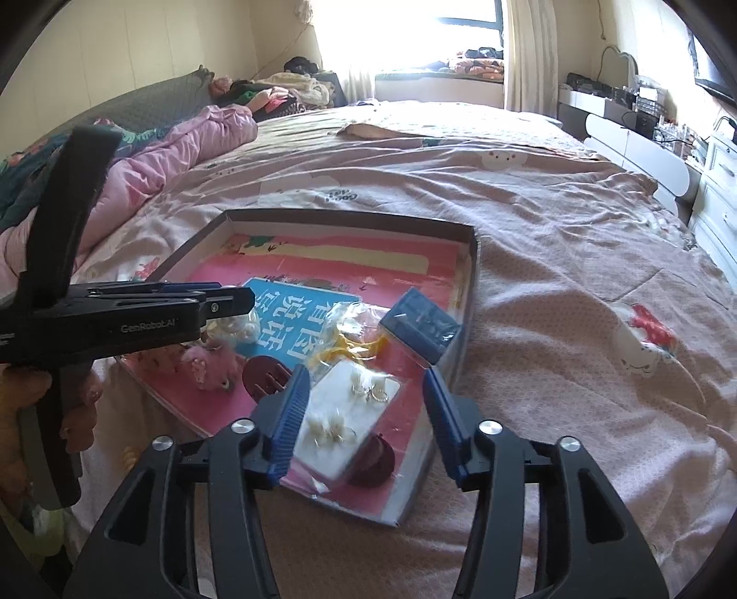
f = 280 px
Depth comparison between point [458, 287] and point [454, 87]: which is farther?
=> Point [454, 87]
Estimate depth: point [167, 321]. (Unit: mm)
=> Approximately 96 millimetres
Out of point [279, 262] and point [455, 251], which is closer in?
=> Point [455, 251]
